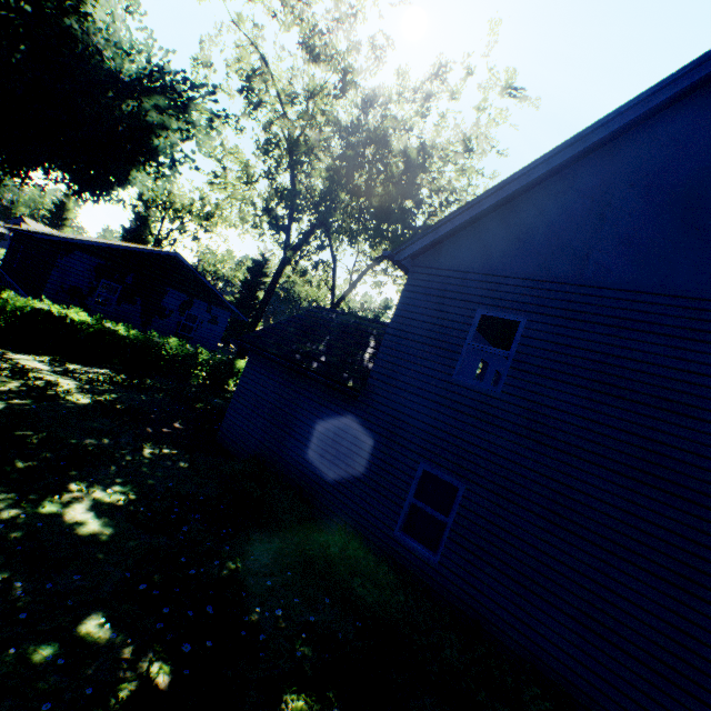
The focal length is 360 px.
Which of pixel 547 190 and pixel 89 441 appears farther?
pixel 89 441

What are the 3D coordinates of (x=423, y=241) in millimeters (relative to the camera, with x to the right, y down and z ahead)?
(1602, -2670, 8336)

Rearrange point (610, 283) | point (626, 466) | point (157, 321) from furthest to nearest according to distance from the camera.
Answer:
1. point (157, 321)
2. point (610, 283)
3. point (626, 466)

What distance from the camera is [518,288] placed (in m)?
7.29

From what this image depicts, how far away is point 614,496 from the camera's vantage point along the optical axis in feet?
18.2

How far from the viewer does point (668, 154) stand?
20.8 ft

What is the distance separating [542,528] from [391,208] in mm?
25792

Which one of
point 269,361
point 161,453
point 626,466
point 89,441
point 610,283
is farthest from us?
point 269,361

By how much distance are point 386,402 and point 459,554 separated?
3.38 m

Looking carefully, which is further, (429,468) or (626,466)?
(429,468)

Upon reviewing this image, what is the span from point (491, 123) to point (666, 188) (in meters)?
22.7

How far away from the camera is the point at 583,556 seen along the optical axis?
559cm

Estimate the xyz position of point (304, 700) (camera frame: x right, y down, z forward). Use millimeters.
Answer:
(-603, 4112, 4238)

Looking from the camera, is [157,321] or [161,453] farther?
[157,321]

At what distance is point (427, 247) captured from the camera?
342 inches

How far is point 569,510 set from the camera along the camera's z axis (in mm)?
5848

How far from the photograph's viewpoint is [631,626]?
5086mm

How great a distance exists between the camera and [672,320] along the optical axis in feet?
18.7

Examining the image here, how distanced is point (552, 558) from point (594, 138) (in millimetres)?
7524

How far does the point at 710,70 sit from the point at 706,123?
0.77 m

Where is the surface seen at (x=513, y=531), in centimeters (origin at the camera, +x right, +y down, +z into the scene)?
(277, 309, 623)

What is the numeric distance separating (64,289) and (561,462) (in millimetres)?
23500

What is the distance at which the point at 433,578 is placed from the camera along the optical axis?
680 cm
